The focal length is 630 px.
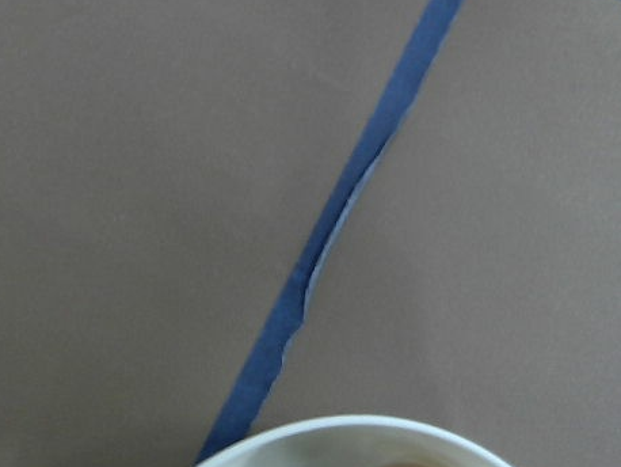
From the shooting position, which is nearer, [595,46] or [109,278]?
[109,278]

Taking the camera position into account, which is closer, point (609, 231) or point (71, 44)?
point (71, 44)

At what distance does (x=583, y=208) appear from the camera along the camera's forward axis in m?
0.20

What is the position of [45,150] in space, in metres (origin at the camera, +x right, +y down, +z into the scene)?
(-0.074, -0.023, 0.175)

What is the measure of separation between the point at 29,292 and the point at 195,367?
0.05 m

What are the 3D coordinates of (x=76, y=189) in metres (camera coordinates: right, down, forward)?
(-0.065, -0.012, 0.175)

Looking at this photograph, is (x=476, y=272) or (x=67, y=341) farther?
(x=476, y=272)

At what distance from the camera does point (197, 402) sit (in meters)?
0.17

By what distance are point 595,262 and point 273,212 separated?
0.337ft

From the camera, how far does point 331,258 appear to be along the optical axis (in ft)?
0.61

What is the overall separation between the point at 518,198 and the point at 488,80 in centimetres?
3.9

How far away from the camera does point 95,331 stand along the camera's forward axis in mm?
173

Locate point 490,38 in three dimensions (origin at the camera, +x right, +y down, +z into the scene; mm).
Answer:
(58, -63, 200)

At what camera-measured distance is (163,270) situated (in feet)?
0.58

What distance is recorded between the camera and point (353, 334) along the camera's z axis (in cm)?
18.4

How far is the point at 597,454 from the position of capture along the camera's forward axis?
7.60 inches

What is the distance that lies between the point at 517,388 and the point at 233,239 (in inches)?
3.75

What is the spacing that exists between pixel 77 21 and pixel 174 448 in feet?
0.40

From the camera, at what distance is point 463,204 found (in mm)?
193

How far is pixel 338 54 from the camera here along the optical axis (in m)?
0.19

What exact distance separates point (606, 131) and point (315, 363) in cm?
12.0
